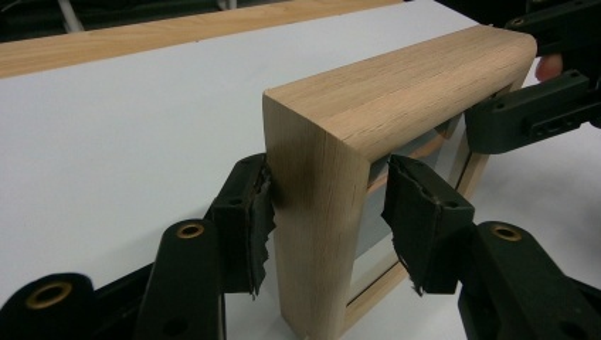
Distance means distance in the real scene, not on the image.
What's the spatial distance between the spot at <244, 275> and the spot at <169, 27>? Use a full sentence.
The distance of the spot at <244, 275> from the spot at <169, 27> is about 37.0 centimetres.
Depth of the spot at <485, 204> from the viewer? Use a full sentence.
Looking through the camera, the spot at <485, 204> is about 22.9 centimetres away.
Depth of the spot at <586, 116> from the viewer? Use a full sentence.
The camera is separated from the spot at <586, 116> by 11.5 centimetres.
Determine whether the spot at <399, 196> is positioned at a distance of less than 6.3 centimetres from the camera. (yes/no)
no
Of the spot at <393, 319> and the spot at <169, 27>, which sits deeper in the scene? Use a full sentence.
Of the spot at <393, 319> and the spot at <169, 27>, the more remote from the camera is the spot at <169, 27>.
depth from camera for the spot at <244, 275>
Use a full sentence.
The spot at <244, 275> appears at a camera distance of 7.6 centimetres.
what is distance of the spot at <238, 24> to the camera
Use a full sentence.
Measured from the camera, the spot at <238, 24> is 38.8 centimetres away.
